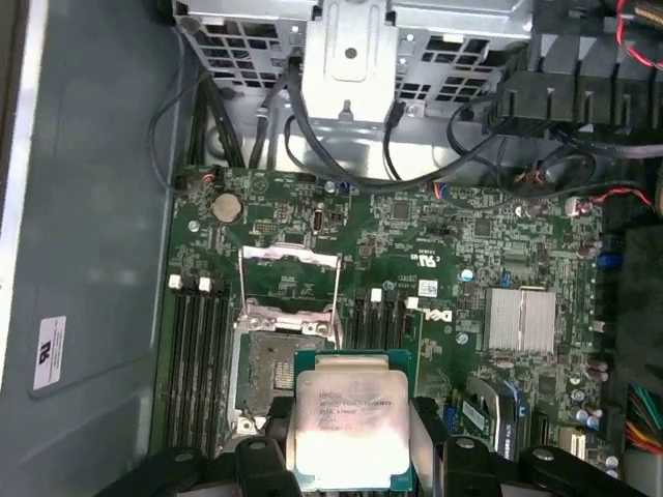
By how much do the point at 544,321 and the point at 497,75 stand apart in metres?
0.16

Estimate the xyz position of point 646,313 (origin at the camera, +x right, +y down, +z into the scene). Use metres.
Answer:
(0.187, 0.035, 0.240)

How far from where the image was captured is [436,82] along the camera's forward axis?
0.27 metres

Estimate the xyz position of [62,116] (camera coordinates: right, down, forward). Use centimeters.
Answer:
(-11.3, -5.8, 17.2)

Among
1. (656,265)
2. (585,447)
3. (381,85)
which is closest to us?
(381,85)

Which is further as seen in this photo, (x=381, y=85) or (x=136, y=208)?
(x=136, y=208)

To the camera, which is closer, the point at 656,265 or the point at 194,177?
the point at 656,265

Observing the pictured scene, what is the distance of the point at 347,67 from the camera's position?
213 millimetres

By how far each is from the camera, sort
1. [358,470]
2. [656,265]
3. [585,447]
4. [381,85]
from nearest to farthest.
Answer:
[358,470]
[381,85]
[656,265]
[585,447]

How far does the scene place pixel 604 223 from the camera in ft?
0.94

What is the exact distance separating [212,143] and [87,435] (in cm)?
20.8

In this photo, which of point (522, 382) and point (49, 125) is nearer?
point (49, 125)

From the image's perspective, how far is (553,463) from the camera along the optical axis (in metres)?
0.10

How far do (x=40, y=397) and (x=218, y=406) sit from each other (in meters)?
0.12

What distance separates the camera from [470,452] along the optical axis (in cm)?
10.4

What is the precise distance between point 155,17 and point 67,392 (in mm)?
217

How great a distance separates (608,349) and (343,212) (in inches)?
8.02

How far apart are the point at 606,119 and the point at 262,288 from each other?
0.23 m

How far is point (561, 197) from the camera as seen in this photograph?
0.29 metres

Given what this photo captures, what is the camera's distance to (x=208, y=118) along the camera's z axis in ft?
1.03

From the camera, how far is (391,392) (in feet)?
0.51

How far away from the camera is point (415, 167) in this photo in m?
0.31

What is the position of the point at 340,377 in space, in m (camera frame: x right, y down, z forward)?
(0.004, 0.048, 0.158)
